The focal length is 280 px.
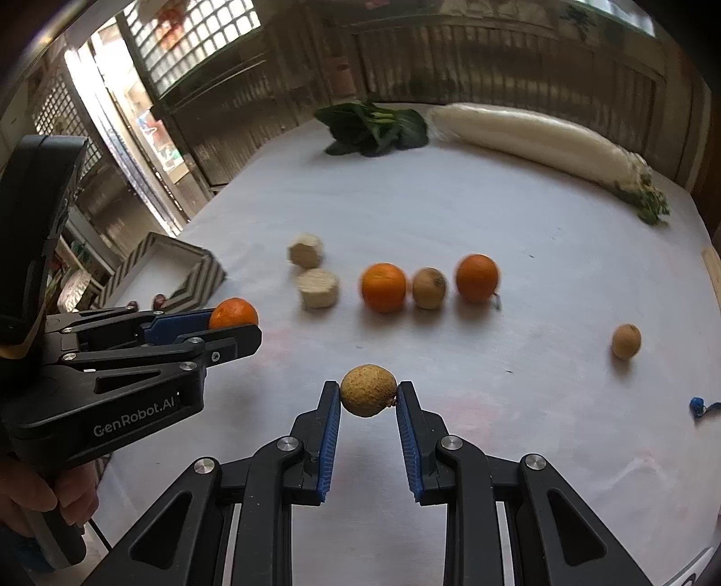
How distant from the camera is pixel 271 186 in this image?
0.35 metres

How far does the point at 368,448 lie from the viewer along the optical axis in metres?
0.15

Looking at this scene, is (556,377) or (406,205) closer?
(556,377)

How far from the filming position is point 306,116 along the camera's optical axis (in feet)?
1.83

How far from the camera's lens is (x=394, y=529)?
11.8cm

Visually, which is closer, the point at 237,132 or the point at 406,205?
the point at 406,205

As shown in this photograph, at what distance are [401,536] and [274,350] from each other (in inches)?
5.96

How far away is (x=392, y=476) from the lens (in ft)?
0.44

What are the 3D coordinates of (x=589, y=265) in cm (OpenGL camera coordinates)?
(19.0, 4.5, -17.3)

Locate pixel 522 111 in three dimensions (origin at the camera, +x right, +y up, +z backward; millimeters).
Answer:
(197, 259, -228)

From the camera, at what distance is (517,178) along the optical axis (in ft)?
0.81

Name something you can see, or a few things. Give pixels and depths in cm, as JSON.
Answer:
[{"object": "small tan fruit", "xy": [368, 391], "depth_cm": 11.2}]

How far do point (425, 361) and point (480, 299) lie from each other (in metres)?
0.06

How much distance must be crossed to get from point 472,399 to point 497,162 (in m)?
0.29

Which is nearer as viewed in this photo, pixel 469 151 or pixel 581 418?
pixel 581 418

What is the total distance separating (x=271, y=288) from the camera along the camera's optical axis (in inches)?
9.13

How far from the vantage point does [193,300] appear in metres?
0.23

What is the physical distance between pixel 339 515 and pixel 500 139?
407mm
